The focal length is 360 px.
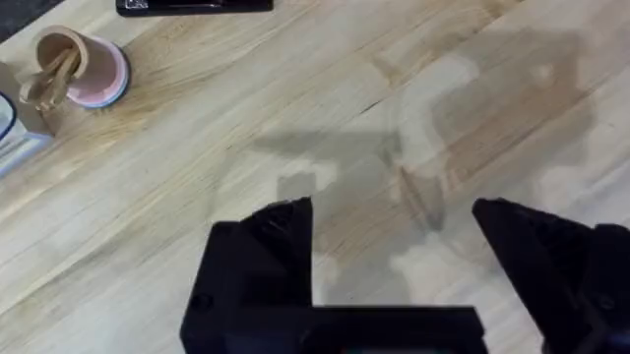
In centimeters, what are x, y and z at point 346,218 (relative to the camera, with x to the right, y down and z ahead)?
(4.0, 4.5, 42.4)

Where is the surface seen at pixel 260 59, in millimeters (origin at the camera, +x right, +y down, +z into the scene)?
(-62, -145, 430)

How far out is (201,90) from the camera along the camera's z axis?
0.430 meters

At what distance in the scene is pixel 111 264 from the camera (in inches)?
16.79

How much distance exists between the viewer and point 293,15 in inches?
16.95

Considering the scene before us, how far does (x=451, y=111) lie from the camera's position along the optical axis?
0.426 metres

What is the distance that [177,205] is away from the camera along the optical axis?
42.7 cm

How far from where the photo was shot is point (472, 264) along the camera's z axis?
0.422m

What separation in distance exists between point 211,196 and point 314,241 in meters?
0.134

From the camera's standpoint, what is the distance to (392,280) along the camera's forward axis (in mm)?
422

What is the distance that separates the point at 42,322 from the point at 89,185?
0.561 ft

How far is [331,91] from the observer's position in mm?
428

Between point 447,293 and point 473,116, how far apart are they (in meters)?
0.211

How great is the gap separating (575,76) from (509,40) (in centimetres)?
8.8

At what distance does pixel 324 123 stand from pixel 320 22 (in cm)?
12.2

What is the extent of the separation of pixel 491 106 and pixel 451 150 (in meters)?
0.071

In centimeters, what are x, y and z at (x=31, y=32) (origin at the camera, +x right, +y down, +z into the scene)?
(-33.9, -17.9, 43.3)

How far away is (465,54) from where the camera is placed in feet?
1.401
